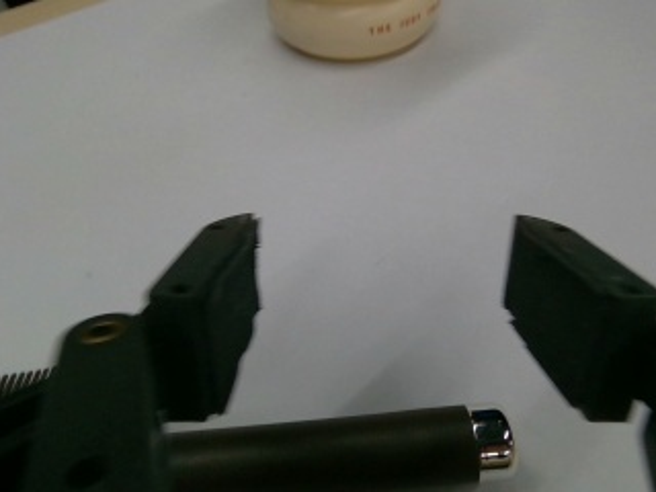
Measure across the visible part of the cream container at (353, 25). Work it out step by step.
Physical size ≈ 8.7 cm
Opposite edges: (275, 30), (429, 30)
Size in pixels = 429 - 275 = 154 px
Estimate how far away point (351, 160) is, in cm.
20.5
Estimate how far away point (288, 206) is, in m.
0.19
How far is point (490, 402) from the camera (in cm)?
13.6
